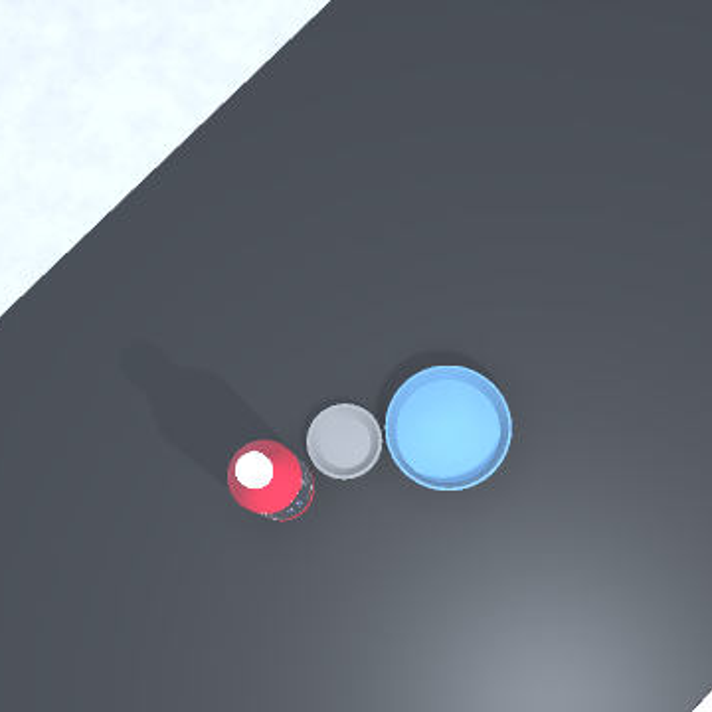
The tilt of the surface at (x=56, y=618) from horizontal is 0°.
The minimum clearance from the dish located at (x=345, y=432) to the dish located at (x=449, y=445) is 0.8 cm.
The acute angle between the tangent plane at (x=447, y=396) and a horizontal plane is 0°.
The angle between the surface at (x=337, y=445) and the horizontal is 0°.
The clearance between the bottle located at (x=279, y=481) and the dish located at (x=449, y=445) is 8.0 cm.
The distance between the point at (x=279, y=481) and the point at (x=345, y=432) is 16.2 cm.
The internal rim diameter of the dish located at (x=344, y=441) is 6.8 cm.
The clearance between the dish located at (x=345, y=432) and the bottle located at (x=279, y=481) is 0.7 cm.
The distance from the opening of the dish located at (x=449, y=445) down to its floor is 2.5 cm.
